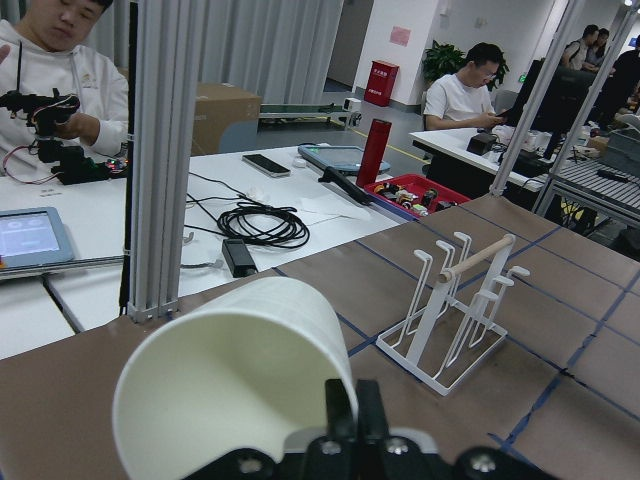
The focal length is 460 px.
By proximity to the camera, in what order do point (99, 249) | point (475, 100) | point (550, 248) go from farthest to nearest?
point (475, 100) > point (550, 248) > point (99, 249)

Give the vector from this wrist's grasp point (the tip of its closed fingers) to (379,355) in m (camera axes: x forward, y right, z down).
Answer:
(0.551, 0.075, 0.117)

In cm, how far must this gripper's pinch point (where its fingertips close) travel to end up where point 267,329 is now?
7.4

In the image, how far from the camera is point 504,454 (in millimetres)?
108

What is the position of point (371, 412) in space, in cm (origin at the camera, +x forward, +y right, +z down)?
(13.4, 1.4, 4.9)

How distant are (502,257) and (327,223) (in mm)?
555

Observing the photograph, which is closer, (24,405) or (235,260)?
(24,405)

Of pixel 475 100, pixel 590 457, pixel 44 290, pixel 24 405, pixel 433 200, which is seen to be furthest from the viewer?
pixel 475 100

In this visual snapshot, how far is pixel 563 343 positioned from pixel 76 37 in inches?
59.09

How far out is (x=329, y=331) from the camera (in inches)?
6.78

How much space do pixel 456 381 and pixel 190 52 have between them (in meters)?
0.571

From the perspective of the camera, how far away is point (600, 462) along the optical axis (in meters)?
0.618

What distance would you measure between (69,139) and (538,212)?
177.6 centimetres

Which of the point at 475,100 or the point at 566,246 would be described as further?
the point at 475,100

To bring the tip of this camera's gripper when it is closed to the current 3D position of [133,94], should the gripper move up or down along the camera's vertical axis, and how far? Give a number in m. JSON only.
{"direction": "up", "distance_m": 0.222}

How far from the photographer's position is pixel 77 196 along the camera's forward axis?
1.082 meters

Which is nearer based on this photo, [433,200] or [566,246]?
[566,246]

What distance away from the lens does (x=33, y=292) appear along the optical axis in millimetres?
774

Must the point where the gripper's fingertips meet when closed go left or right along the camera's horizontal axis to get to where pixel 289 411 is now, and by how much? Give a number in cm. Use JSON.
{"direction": "left", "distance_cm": 2.8}

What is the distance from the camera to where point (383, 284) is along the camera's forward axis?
2.932 feet

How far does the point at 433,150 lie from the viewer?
2.272m

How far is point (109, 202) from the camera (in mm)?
1091

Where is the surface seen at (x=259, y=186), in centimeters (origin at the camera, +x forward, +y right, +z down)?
(135.7, -18.4, -16.3)

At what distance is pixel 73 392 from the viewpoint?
0.538 meters

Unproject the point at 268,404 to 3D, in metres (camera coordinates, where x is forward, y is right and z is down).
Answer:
(0.218, -0.025, 0.076)

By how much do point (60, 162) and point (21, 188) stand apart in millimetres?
112

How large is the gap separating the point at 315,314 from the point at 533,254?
1.125 m
